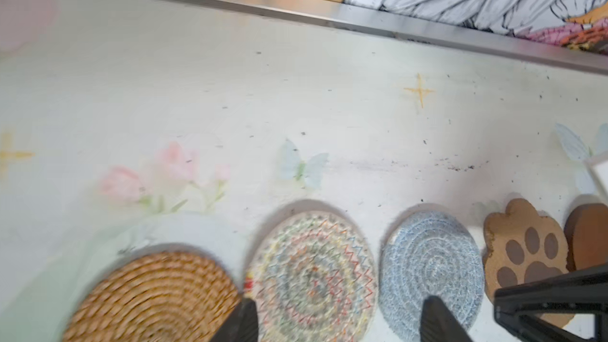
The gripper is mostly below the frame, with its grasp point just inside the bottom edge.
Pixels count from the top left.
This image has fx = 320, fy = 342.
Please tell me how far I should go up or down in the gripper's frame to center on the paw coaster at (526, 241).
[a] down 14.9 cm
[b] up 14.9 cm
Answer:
a
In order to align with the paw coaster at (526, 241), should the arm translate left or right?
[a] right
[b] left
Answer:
a
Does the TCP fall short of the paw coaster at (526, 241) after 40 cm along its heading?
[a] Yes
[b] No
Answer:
b
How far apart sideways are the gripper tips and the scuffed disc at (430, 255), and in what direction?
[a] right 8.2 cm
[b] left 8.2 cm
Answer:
a
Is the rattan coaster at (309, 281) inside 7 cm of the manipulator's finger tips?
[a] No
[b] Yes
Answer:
a
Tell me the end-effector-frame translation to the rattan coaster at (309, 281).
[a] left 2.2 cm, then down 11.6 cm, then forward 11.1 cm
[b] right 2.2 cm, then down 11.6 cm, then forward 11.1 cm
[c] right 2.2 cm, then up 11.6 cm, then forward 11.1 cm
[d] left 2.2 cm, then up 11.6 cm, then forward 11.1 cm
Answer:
a
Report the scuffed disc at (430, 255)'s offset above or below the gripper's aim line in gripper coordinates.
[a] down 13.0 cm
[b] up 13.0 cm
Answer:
a
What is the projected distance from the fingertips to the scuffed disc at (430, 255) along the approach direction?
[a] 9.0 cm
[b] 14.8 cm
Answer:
b
